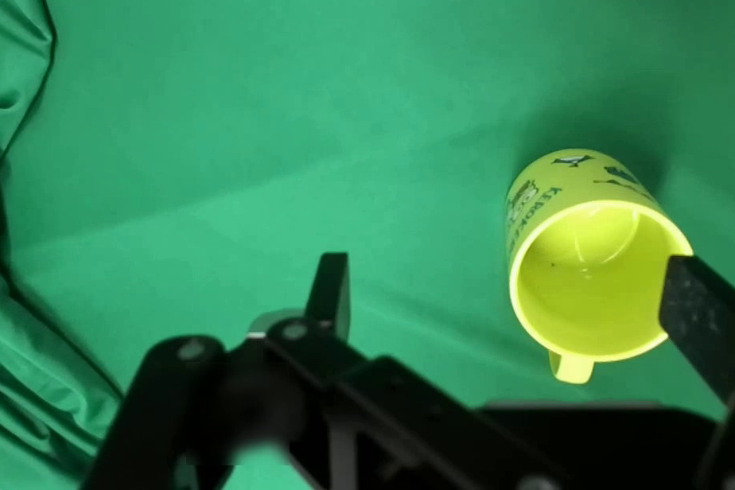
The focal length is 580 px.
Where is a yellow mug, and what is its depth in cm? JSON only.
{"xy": [593, 236], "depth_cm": 36.3}
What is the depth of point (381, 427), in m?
0.084
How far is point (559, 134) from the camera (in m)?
0.349
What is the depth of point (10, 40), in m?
0.372
